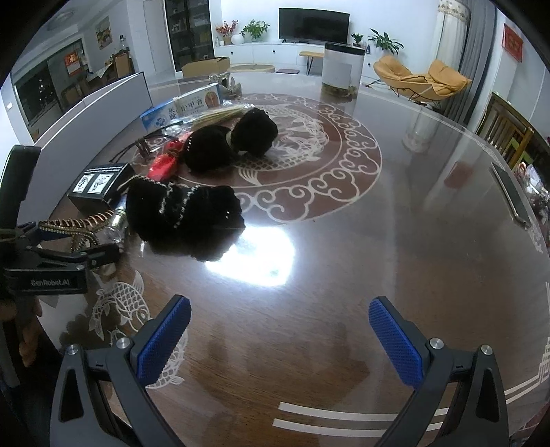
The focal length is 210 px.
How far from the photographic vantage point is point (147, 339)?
0.07 m

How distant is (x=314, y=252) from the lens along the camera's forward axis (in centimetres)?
17.3

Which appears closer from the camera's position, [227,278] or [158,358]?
[158,358]

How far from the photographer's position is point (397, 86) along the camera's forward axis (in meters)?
1.28

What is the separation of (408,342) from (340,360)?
0.08 meters

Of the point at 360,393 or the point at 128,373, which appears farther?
the point at 360,393

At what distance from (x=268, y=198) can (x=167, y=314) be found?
0.15 metres

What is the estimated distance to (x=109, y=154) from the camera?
0.28m

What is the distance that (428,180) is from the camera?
0.23 meters

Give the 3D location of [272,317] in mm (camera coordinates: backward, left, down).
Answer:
(-146, 5, 60)

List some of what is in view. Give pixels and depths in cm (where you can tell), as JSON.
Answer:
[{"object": "scrunchies", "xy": [185, 213], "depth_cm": 15.0}, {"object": "clip", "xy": [79, 224]}]

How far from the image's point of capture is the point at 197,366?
0.12 meters

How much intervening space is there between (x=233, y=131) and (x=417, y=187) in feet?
0.76

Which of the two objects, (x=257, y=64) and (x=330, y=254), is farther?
(x=257, y=64)

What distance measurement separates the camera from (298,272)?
16.5 centimetres

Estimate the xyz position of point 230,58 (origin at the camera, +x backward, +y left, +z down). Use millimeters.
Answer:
(-2205, 700, -2545)

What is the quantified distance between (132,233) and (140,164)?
0.13 metres

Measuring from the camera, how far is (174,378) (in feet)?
0.38
